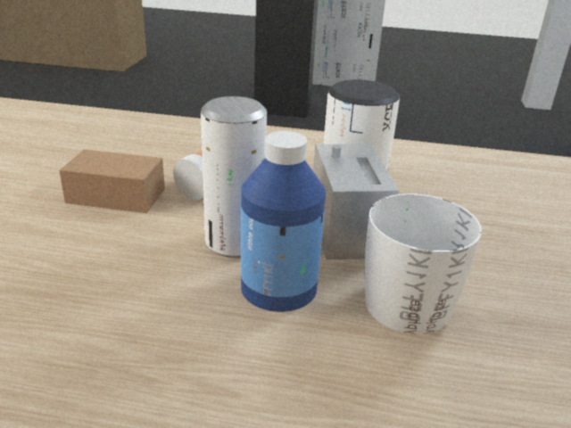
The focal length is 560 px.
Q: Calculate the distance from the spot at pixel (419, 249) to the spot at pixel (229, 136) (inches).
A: 6.7 in.
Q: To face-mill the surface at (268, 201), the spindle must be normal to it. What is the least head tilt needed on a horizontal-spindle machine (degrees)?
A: 36 deg.
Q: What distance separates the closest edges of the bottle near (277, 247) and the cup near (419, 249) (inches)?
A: 1.3 in.
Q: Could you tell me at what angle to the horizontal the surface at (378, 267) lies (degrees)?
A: 87 deg.
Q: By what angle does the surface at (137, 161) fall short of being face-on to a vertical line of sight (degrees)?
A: 0 deg.
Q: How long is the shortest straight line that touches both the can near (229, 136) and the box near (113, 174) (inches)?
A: 3.0 in.
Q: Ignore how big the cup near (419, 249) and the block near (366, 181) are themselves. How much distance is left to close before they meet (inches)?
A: 1.0 in.
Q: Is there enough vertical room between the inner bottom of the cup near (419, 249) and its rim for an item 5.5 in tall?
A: No.
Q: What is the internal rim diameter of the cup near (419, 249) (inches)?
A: 3.1 in.
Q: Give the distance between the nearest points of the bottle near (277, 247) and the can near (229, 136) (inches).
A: 0.7 in.
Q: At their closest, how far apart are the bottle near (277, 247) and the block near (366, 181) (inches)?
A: 1.1 in.
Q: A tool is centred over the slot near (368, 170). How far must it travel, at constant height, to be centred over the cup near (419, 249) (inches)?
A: 4.2 in.
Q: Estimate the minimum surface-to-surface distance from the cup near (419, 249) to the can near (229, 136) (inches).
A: 4.0 in.
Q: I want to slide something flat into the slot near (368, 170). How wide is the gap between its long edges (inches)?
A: 0.4 in.
